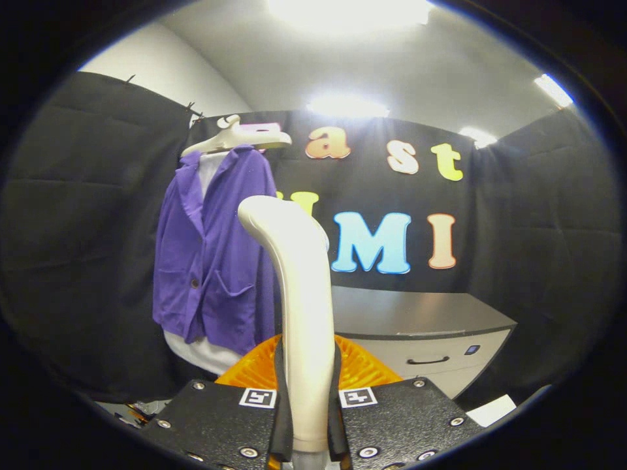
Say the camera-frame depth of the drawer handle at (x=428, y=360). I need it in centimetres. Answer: 34.2 cm from the camera.
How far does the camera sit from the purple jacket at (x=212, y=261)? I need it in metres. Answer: About 0.451 m.
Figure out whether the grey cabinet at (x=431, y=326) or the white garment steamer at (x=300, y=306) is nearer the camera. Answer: I'd say the white garment steamer.
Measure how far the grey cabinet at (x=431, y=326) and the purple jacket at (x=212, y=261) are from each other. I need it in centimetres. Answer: 52.7 cm
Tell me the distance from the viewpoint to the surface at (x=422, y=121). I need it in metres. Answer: Maybe 2.505 m.
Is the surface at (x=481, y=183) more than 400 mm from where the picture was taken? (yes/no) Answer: Yes
